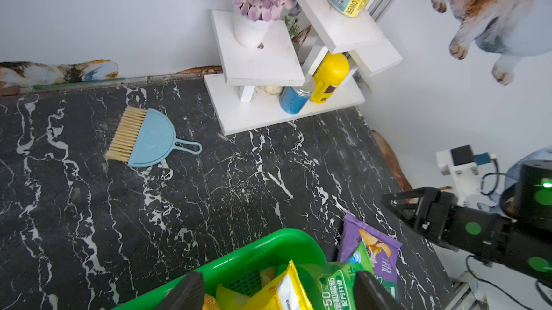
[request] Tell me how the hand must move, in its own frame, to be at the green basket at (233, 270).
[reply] Left 0.076 m, down 0.213 m and forward 0.170 m.
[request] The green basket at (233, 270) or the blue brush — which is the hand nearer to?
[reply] The green basket.
